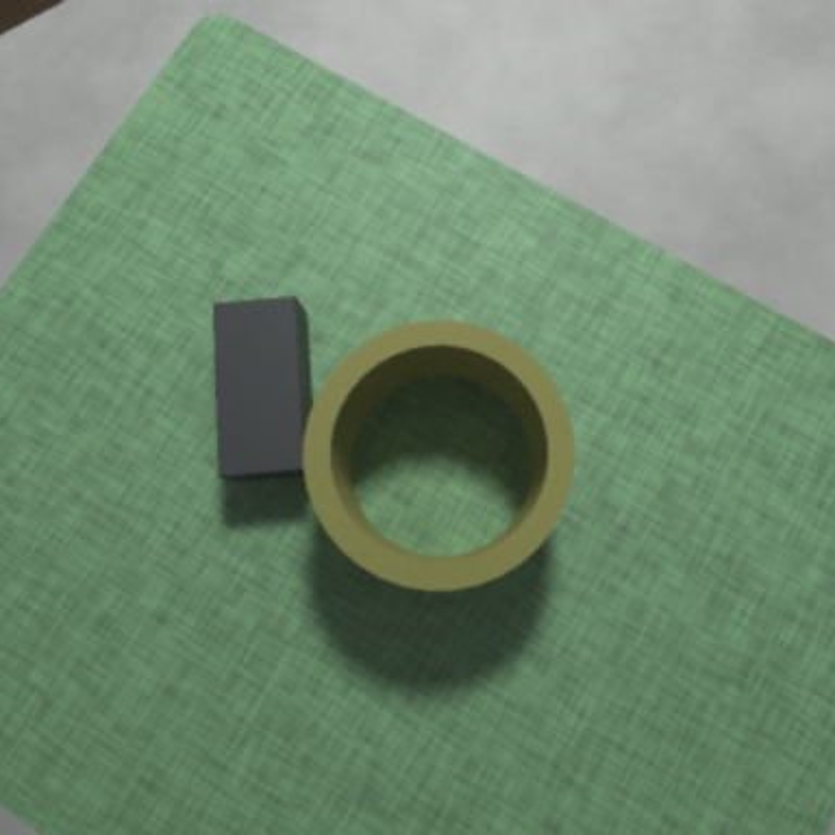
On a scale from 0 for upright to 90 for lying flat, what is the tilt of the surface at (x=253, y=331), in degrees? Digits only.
90
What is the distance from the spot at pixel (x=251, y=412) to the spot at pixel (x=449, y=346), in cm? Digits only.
8.2
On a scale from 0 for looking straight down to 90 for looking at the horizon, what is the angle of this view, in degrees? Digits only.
10
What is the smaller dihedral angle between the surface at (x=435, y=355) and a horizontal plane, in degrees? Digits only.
89
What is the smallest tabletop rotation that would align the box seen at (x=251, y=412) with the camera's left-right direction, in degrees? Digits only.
85
